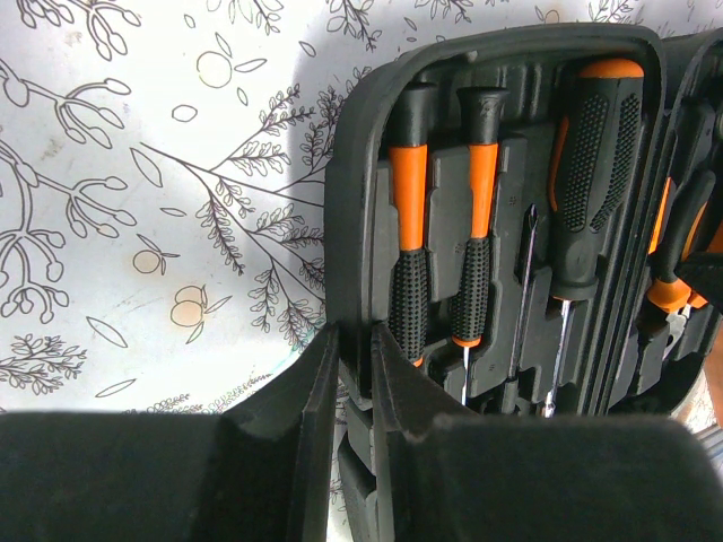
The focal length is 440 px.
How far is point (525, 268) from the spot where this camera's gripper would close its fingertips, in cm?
7.6

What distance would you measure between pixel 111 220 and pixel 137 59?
0.040 meters

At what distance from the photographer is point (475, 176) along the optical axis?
13.9cm

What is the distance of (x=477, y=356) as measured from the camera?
0.178m

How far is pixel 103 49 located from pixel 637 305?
10.05 inches

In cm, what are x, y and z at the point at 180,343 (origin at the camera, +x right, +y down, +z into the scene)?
(-5.6, 2.0, 13.4)

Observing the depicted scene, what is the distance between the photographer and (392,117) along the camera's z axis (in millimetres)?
121

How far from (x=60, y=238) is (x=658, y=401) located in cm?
37.2

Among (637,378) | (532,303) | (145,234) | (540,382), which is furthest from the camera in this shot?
(637,378)

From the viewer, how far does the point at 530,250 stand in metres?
0.171

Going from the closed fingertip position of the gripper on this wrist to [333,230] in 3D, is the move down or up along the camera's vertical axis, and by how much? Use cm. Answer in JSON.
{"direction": "up", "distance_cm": 3.3}

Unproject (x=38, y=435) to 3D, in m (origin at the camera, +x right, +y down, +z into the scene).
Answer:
(-0.024, 0.012, 0.033)

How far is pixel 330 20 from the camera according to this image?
0.408ft

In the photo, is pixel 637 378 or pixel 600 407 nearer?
pixel 600 407

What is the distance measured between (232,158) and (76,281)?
5.2 cm

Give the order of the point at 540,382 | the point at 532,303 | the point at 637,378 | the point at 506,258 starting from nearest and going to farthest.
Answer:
the point at 506,258 < the point at 532,303 < the point at 540,382 < the point at 637,378

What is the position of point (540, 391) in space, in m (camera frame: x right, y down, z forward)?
(0.088, 0.057, 0.218)

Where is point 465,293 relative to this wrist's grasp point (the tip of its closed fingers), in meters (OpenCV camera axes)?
(0.041, -0.013, 0.010)

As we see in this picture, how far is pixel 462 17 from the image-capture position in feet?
0.484

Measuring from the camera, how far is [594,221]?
175mm

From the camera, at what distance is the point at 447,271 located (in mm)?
149

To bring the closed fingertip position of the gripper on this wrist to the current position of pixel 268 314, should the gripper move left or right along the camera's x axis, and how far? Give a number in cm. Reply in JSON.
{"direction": "left", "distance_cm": 2.8}

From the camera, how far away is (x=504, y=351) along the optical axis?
0.186 metres

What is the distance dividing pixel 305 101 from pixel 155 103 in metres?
0.041

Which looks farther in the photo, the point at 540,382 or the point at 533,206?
the point at 540,382

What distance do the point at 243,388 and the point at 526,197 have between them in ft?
0.410
